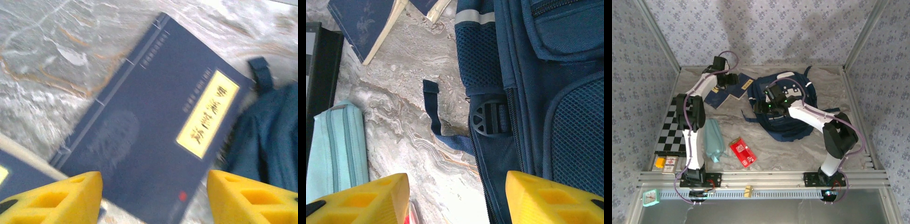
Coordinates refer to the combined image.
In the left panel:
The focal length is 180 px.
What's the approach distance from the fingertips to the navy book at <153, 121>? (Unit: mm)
The along-axis distance from the fingertips to the navy book at <153, 121> works out to 95 millimeters.
